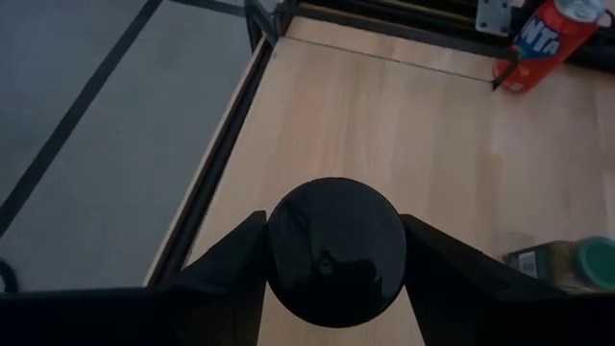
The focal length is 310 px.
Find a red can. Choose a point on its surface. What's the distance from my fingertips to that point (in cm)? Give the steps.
Where the fingertips would meet: pixel (338, 230), depth ≈ 11.0 cm
Red can: pixel (562, 24), depth ≈ 35.1 cm
Forward = object depth − fingertip depth = 35.1 − 11.0 = 24.1 cm
Right of the fingertips ≈ 27.8 cm
Down from the fingertips ≈ -19.3 cm
Distance = √(forward² + right² + down²) = √(24.1² + 27.8² + (-19.3)²) = 41.5 cm
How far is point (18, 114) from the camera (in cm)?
133.8
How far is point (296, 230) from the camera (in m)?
0.09
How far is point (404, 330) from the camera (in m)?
0.33
